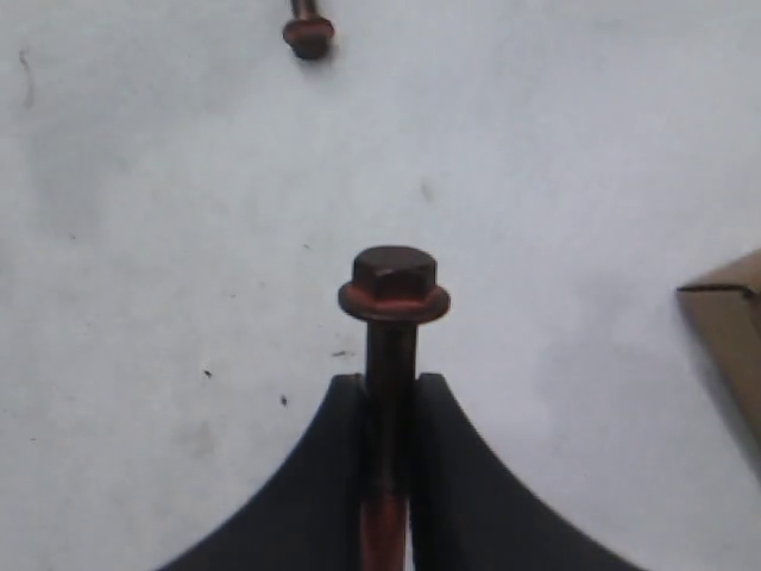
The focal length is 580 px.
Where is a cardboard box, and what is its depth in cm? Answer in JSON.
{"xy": [719, 302], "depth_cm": 20.3}
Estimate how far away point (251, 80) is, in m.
0.243
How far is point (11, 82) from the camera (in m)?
0.250
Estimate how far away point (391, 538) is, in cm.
10.9
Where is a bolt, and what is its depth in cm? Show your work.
Location: (310, 32)
Edges: (283, 30), (333, 30)
Apparent span = 333 - 283 = 50 px
Physical span: about 1.9 cm
Distance = focal length * physical span / apparent span = 580 * 1.9 / 50 = 22.0 cm
